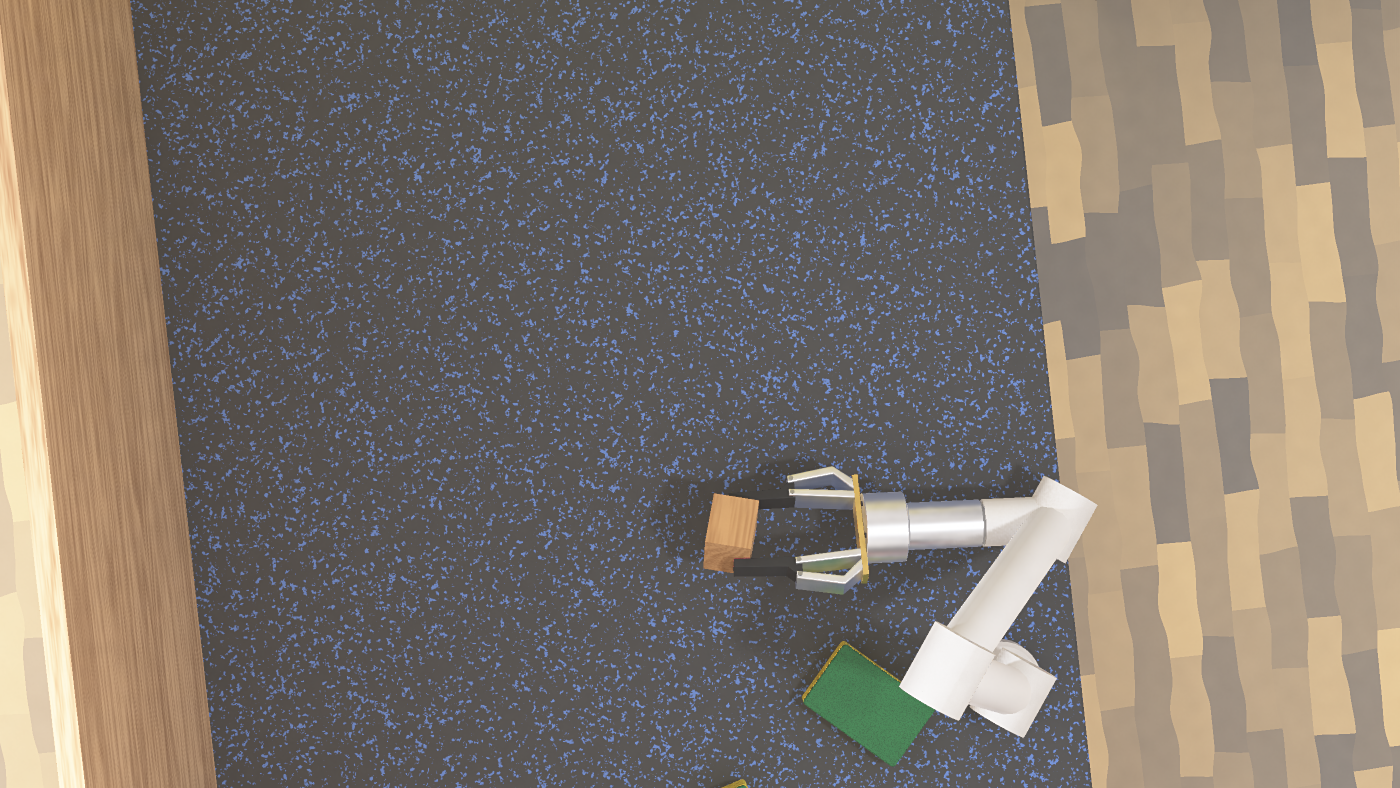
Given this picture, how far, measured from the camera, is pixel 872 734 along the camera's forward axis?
2341 millimetres

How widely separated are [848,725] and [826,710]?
0.026 m

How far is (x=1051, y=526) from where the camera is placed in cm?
225.2

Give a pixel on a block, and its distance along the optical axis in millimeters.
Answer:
(730,531), 2258 millimeters

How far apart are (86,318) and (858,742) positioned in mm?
841

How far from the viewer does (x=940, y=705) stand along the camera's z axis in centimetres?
202.5

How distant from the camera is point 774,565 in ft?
7.415

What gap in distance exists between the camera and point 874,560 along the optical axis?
2.281 meters

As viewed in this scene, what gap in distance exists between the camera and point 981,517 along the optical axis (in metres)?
2.280

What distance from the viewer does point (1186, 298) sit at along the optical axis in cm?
298.8

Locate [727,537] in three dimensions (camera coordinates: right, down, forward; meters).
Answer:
(0.026, 0.135, 2.254)

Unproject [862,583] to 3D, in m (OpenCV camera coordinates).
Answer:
(0.154, 0.179, 2.276)

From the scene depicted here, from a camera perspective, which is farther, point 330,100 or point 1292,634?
point 1292,634

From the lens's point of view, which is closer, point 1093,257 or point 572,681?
point 572,681

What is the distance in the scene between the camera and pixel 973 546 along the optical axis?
90.38 inches

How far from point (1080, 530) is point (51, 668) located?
3.167 ft

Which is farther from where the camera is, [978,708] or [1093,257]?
[1093,257]

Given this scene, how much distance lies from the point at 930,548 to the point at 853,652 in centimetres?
13.4
